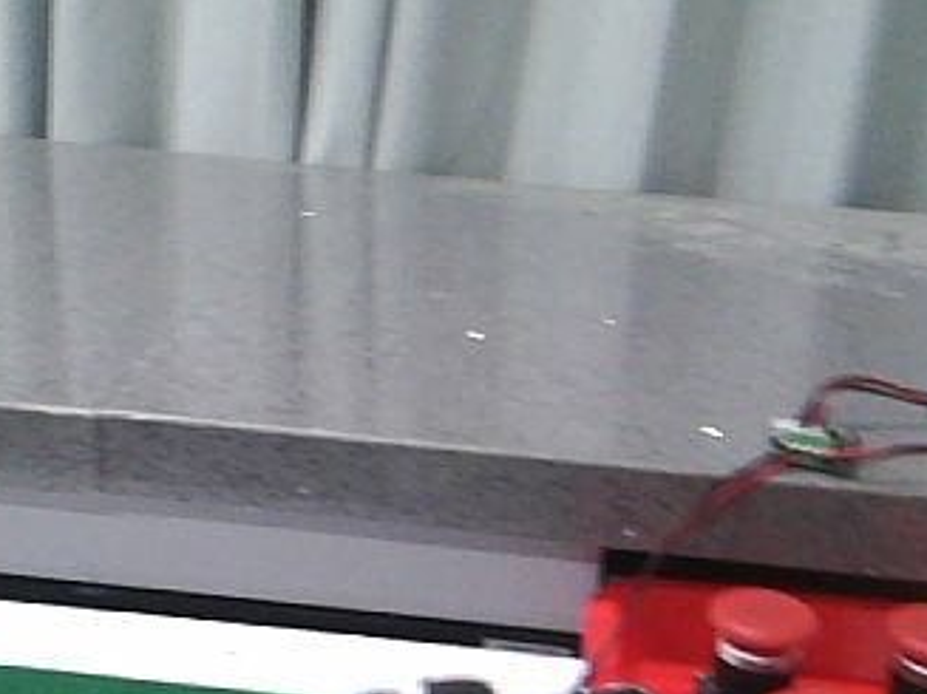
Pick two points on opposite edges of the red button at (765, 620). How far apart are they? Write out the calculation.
Actual size ~ 3.6 cm
Endpoints: (710, 620), (815, 620)
Apparent size = 815 - 710 = 105 px
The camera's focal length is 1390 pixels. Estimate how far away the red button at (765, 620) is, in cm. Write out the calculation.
Distance from the camera = focal length * actual size / apparent size = 1390 * 3.6 / 105 = 47.7 cm
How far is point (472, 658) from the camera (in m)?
0.599
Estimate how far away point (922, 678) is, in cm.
47.7
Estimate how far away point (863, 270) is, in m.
0.929
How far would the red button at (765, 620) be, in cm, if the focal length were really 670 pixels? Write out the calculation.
Distance from the camera = focal length * actual size / apparent size = 670 * 3.6 / 105 = 23.0 cm
